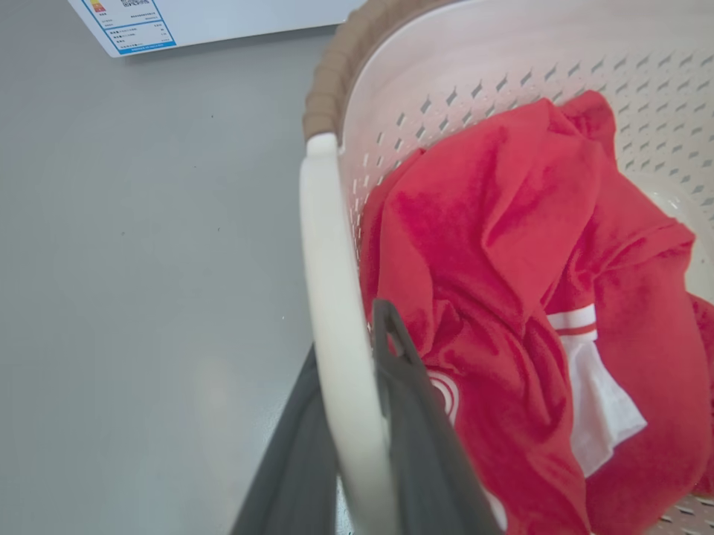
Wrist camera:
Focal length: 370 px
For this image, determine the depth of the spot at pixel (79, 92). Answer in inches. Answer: 10.3in
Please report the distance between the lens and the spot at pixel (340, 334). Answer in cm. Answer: 6.9cm
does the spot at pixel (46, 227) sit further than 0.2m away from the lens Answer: yes
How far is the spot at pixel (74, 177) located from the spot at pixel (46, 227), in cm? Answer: 3.9cm
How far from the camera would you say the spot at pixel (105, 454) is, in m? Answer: 0.218m
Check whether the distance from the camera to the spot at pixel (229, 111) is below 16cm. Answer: no
